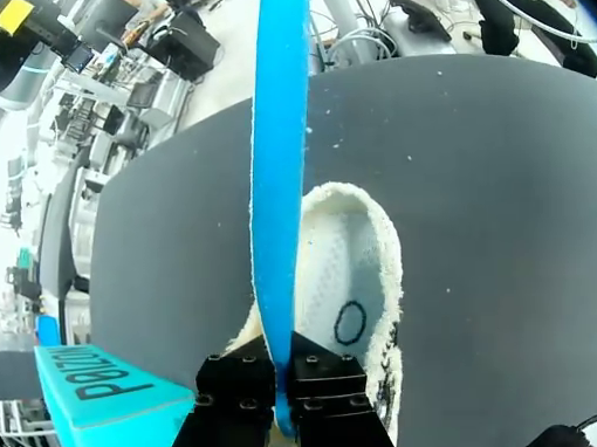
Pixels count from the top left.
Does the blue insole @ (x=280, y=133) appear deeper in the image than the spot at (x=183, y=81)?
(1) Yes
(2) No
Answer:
2
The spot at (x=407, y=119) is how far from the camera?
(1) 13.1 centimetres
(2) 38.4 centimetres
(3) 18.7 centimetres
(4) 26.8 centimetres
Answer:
3
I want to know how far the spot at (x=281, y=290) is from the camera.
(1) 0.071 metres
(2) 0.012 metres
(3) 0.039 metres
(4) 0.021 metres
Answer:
1
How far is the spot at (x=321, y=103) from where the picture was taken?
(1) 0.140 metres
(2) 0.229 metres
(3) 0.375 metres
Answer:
2
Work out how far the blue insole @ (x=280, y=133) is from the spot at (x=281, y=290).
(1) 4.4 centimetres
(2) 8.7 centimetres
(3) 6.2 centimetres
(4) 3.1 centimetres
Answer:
1
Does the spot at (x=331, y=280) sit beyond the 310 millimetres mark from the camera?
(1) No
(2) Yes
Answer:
1
